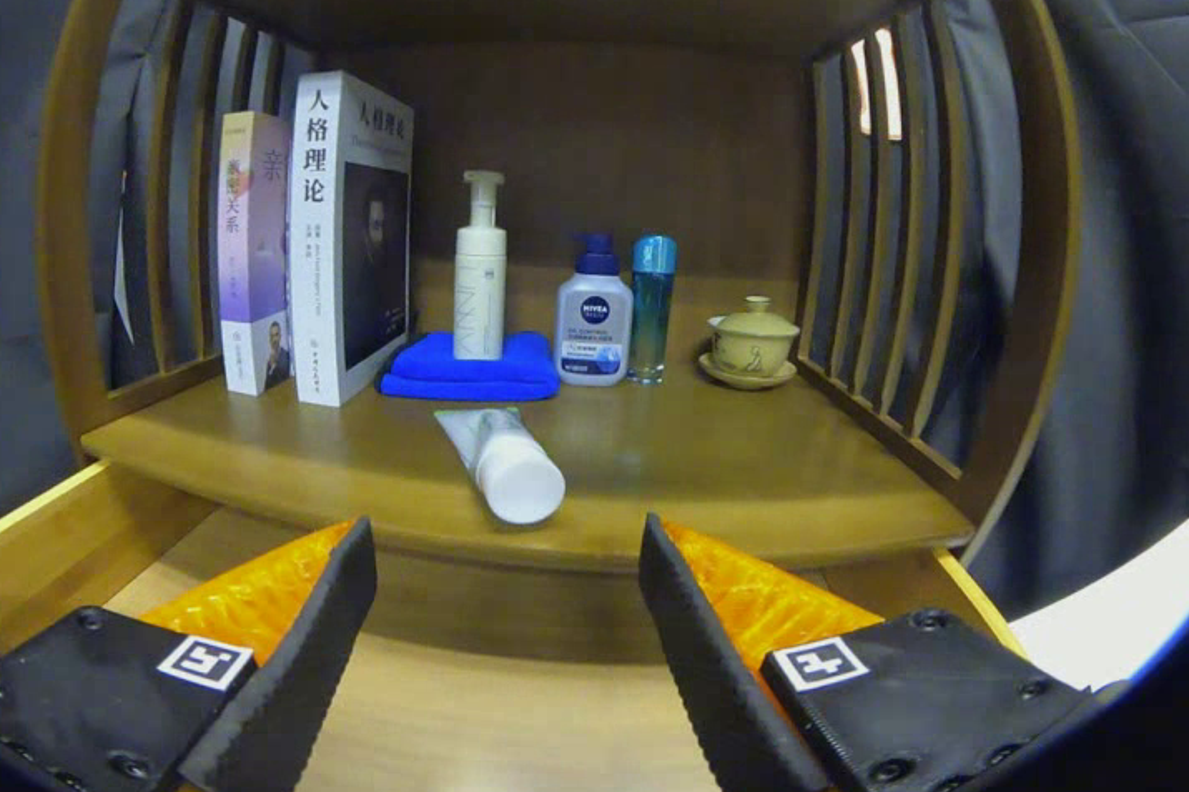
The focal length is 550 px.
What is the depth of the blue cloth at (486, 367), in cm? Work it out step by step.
True size ≈ 12.7 cm
Endpoints: (388, 367), (554, 367)
Apparent size = 554 - 388 = 166 px
Distance = focal length · true size / apparent size = 550 · 12.7 / 166 = 42.1 cm
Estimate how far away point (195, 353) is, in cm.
39.7
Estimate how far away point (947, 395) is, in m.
0.816
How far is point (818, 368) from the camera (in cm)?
45.2
